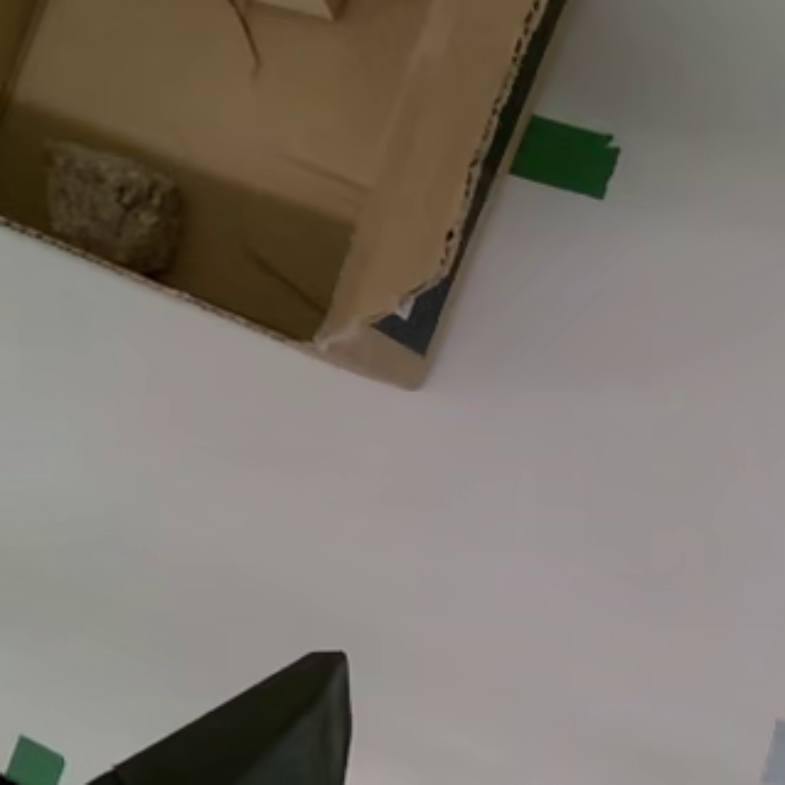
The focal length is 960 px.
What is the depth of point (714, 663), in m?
0.373
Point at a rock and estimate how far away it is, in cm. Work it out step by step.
Position in the image: (111, 207)
Endpoints: (47, 186), (178, 230)
Span in the image = √((178 - 47)² + (230 - 186)²) = 138 px
Actual span ≈ 5.8 cm
Distance from the camera = focal length × actual span / span in the image = 960 × 5.8 / 138 = 40.3 cm
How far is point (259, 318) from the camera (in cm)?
40.6
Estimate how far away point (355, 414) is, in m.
0.401
